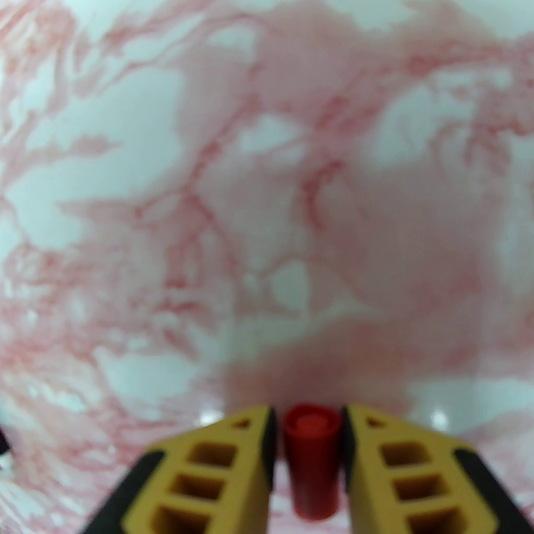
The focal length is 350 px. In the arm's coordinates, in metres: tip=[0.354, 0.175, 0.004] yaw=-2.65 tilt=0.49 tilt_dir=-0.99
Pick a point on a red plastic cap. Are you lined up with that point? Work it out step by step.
Red plastic cap: pixel (311, 459)
Spot straight below the gripper: (317, 424)
Offset right in the image ≈ -0.002 m
Offset up in the image ≈ -0.007 m
Image right, in the arm's axes = (cos(yaw), sin(yaw)) = (cos(-2.65), sin(-2.65)) = (-0.882, -0.472)
Image up, in the arm's axes = (-sin(yaw), cos(yaw)) = (0.472, -0.882)
Move = offset right * image right + offset up * image up = -0.002 * (-0.882, -0.472) + (-0.007) * (0.472, -0.882) = (-0.002, 0.007) m
New position = tip + move = (0.354, 0.175) + (-0.002, 0.007) = (0.352, 0.182) m
Length of the move = sqrt((-0.002)^2 + 0.007^2) = 0.007 m
Lined up (within 0.02 m)? 0.007 < 0.02, so yes
